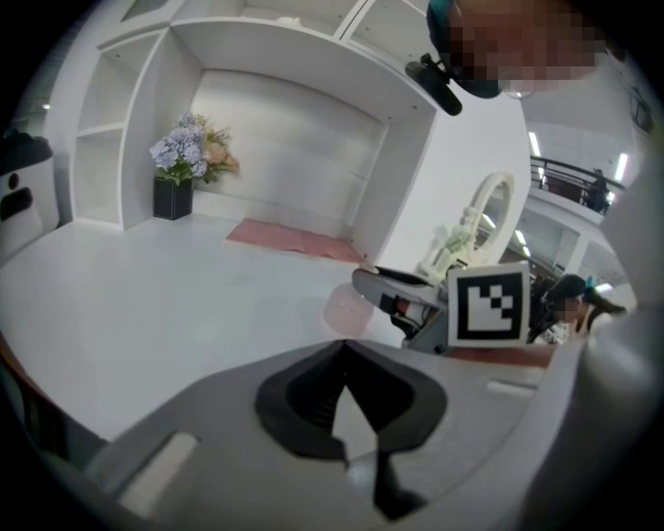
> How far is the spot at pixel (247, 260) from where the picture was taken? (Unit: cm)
30.0 cm
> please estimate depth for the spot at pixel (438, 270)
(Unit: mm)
790 mm
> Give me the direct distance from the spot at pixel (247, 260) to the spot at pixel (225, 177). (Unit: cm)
34.6 cm
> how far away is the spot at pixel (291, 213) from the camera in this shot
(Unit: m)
0.523 m
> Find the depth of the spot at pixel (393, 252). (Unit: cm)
76.6 cm
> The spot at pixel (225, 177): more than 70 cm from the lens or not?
nope
